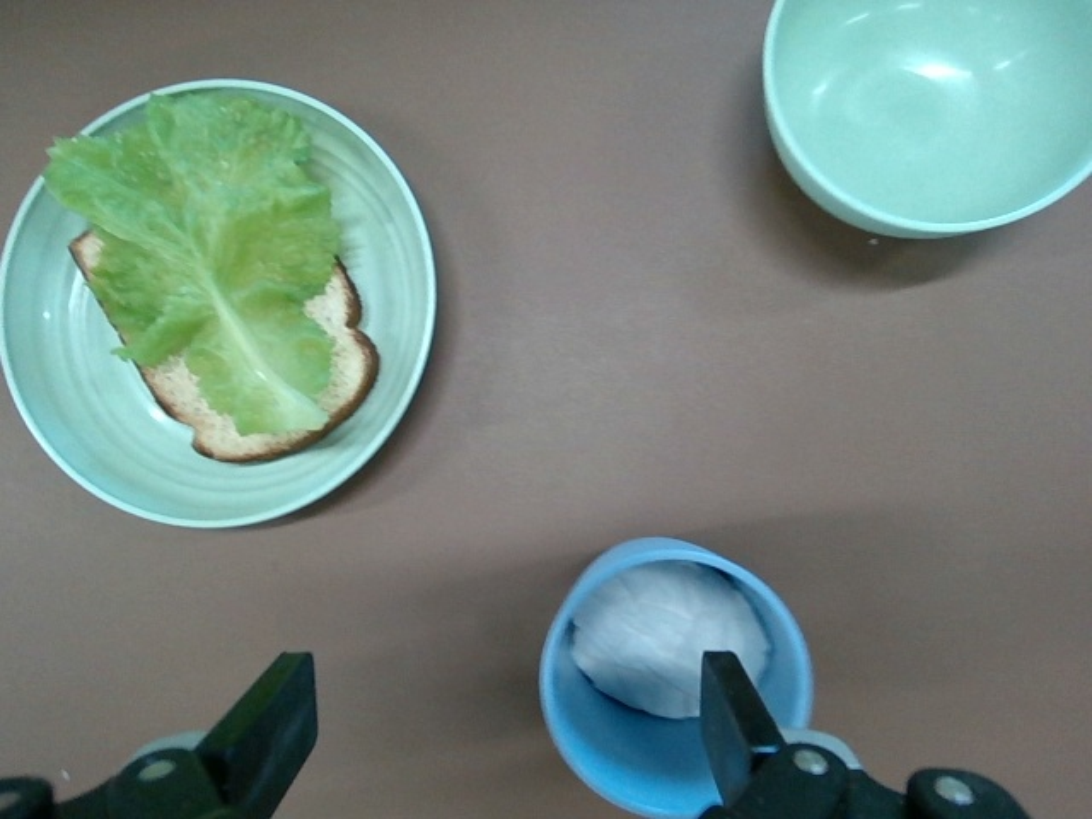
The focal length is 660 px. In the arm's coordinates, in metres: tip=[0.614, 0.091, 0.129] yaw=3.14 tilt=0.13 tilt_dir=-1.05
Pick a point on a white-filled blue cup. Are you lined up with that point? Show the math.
White-filled blue cup: at (642, 760)
Where the gripper would land: (548, 560)
Offset right in the picture ≈ 0.035 m
Offset up in the picture ≈ -0.053 m
Picture right, in the arm's axes = (cos(yaw), sin(yaw)) = (cos(3.14), sin(3.14)) = (-1.000, 0.002)
Picture up, in the arm's axes = (-sin(yaw), cos(yaw)) = (-0.002, -1.000)
Move = offset right · picture right + offset up · picture up = 0.035 · (-1.000, 0.002) + (-0.053) · (-0.002, -1.000) = (-0.035, 0.053) m
Target = tip + move = (0.614, 0.091) + (-0.035, 0.053) = (0.579, 0.144) m
Distance to move = √((-0.035)² + 0.053²) = 0.064 m
Lined up (within 0.02 m)? 0.064 ≥ 0.02, so no
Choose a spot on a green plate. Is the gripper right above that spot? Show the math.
Green plate: at (86, 401)
Where the gripper would land: (548, 560)
Offset right in the picture ≈ -0.212 m
Offset up in the picture ≈ 0.077 m
Picture right, in the arm's axes = (cos(yaw), sin(yaw)) = (cos(3.14), sin(3.14)) = (-1.000, 0.002)
Picture up, in the arm's axes = (-sin(yaw), cos(yaw)) = (-0.002, -1.000)
Move = offset right · picture right + offset up · picture up = -0.212 · (-1.000, 0.002) + 0.077 · (-0.002, -1.000) = (0.212, -0.077) m
Target = tip + move = (0.614, 0.091) + (0.212, -0.077) = (0.826, 0.014) m
Distance to move = √(0.212² + (-0.077)²) = 0.226 m
Lined up (within 0.02 m)? 0.226 ≥ 0.02, so no
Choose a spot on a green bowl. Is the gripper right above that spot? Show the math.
Green bowl: at (927, 118)
Where the gripper would land: (548, 560)
Offset right in the picture ≈ 0.171 m
Offset up in the picture ≈ 0.191 m
Picture right, in the arm's axes = (cos(yaw), sin(yaw)) = (cos(3.14), sin(3.14)) = (-1.000, 0.002)
Picture up, in the arm's axes = (-sin(yaw), cos(yaw)) = (-0.002, -1.000)
Move = offset right · picture right + offset up · picture up = 0.171 · (-1.000, 0.002) + 0.191 · (-0.002, -1.000) = (-0.171, -0.191) m
Target = tip + move = (0.614, 0.091) + (-0.171, -0.191) = (0.443, -0.100) m
Distance to move = √((-0.171)² + (-0.191)²) = 0.256 m
Lined up (within 0.02 m)? 0.256 ≥ 0.02, so no
